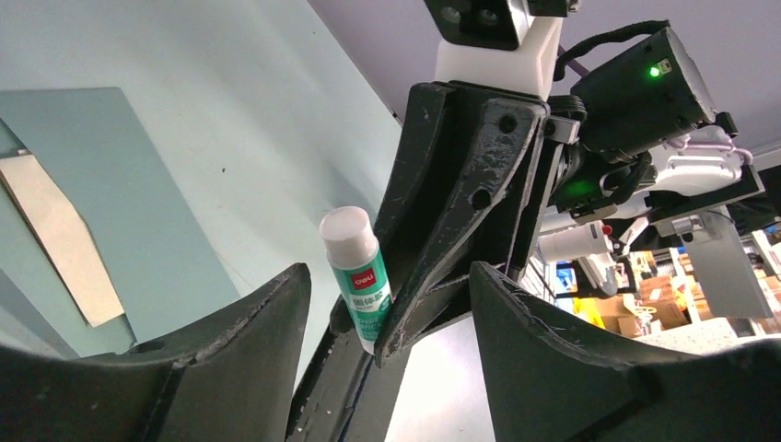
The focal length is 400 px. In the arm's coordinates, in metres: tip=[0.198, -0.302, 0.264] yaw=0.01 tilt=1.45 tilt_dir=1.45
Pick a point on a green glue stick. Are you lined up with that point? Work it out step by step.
Green glue stick: at (354, 253)
Spot straight below the gripper: (382, 274)
Gap right in the image ≈ -0.018 m
Gap up in the image ≈ 0.001 m
Image right, in the arm's axes = (cos(yaw), sin(yaw)) = (cos(0.01), sin(0.01)) = (1.000, 0.010)
Image up, in the arm's axes = (-sin(yaw), cos(yaw)) = (-0.010, 1.000)
Move = gap right × image right + gap up × image up = -0.018 × (1.000, 0.010) + 0.001 × (-0.010, 1.000) = (-0.018, 0.001) m
Target = tip + move = (0.198, -0.302) + (-0.018, 0.001) = (0.180, -0.301) m
Distance to move = √((-0.018)² + 0.001²) = 0.018 m
Lined up (within 0.02 m)? 0.018 < 0.02, so yes
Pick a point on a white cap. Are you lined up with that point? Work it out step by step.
White cap: at (345, 225)
Spot straight below the gripper: (382, 274)
Gap right in the image ≈ -0.024 m
Gap up in the image ≈ 0.010 m
Image right, in the arm's axes = (cos(yaw), sin(yaw)) = (cos(0.01), sin(0.01)) = (1.000, 0.010)
Image up, in the arm's axes = (-sin(yaw), cos(yaw)) = (-0.010, 1.000)
Move = gap right × image right + gap up × image up = -0.024 × (1.000, 0.010) + 0.010 × (-0.010, 1.000) = (-0.024, 0.010) m
Target = tip + move = (0.198, -0.302) + (-0.024, 0.010) = (0.174, -0.292) m
Distance to move = √((-0.024)² + 0.010²) = 0.026 m
Lined up (within 0.02 m)? 0.026 ≥ 0.02, so no
